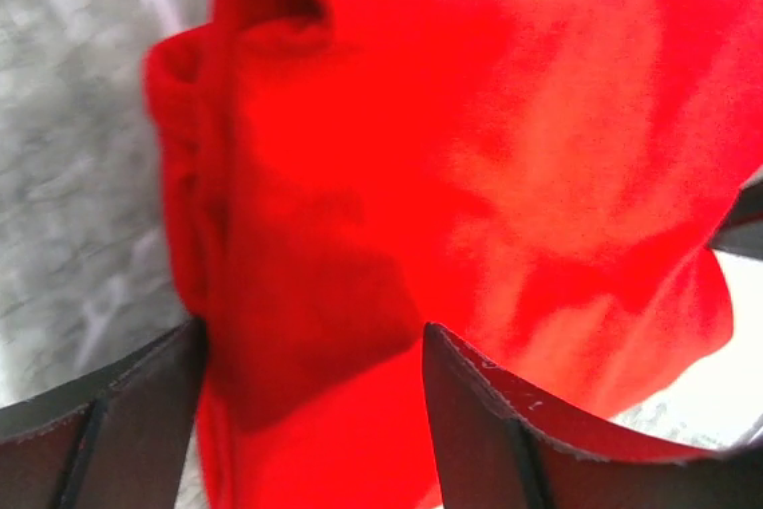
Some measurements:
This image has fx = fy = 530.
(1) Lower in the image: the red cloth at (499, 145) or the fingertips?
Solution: The fingertips.
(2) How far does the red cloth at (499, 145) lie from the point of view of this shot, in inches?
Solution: 6.6 inches.
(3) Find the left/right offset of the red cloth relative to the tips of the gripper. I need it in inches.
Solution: 2.3 inches to the right.
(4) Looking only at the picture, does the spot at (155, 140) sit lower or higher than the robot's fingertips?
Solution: Higher.
